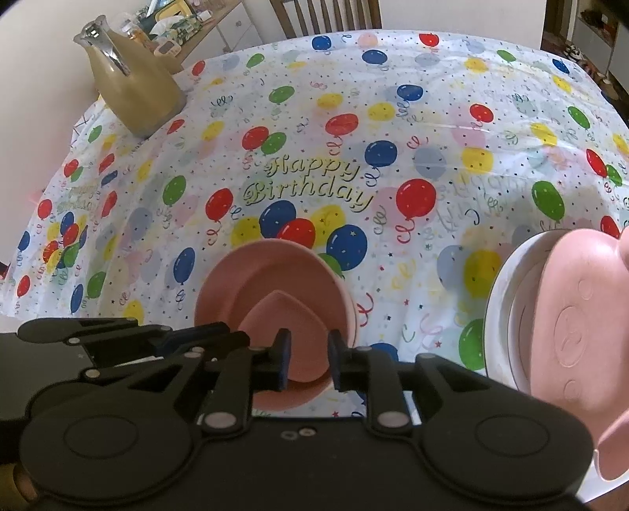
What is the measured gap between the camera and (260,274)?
0.623 feet

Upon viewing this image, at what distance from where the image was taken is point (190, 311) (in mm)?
307

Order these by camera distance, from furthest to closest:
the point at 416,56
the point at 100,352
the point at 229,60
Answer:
the point at 229,60, the point at 416,56, the point at 100,352

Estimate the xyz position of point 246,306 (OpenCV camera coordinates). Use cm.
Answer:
(-4.2, 2.6, 19.3)

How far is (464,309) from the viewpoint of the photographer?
0.773 ft

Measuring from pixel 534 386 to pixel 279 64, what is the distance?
2.003ft

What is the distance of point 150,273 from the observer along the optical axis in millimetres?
351

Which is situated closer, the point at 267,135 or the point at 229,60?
the point at 267,135

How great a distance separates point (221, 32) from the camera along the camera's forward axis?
74.7 cm

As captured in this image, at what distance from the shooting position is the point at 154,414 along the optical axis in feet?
0.173

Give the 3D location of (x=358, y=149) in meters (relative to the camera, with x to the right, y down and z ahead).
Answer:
(0.060, -0.142, 0.332)

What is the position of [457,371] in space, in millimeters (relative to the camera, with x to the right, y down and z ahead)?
(45, 31, 76)

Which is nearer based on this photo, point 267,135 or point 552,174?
point 552,174

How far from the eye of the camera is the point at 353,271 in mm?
279

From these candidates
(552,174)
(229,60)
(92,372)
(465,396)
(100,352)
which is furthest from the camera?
(229,60)

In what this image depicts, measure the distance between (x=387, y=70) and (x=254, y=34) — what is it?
0.965 metres

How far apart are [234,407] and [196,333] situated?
121 millimetres

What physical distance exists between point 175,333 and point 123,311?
25.0cm

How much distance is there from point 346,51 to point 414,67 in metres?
0.140

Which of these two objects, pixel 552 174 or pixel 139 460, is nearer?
pixel 139 460

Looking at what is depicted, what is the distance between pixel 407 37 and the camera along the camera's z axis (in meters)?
0.410

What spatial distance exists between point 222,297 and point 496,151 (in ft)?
1.118

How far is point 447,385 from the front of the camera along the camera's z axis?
68 mm
